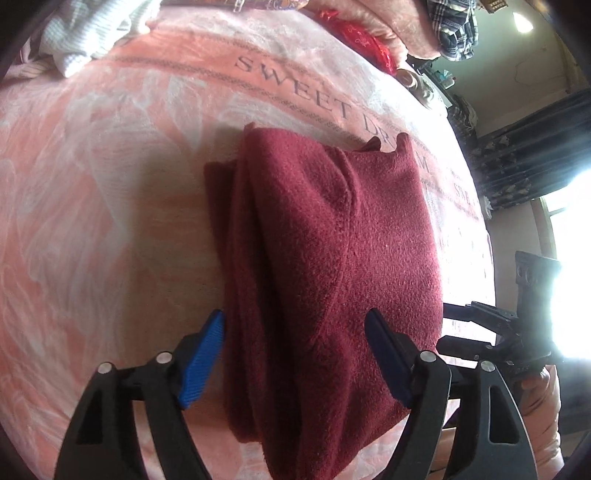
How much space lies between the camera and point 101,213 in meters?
0.124

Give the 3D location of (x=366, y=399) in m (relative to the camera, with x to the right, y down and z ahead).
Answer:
(0.052, 0.108, 0.134)

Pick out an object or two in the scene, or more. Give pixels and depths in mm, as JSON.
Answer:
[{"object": "sweater", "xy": [325, 266], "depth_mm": 137}]

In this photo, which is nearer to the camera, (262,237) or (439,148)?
(262,237)

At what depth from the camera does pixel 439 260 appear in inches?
13.26

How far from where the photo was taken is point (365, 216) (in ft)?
0.623

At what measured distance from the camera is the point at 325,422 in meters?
0.109

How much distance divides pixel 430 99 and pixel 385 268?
0.723 meters

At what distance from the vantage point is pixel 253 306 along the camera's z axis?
13.3 cm

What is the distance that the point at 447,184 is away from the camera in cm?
45.0

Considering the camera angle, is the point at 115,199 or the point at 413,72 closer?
the point at 115,199

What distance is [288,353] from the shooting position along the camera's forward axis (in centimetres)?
13.4

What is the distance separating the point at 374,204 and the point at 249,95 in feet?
0.604

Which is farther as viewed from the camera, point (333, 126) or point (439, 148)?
point (439, 148)

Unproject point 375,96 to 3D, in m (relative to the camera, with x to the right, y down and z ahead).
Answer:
(0.173, -0.331, 0.379)

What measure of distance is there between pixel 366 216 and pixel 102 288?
221 millimetres

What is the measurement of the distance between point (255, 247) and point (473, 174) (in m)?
2.696

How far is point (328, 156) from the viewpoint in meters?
0.189
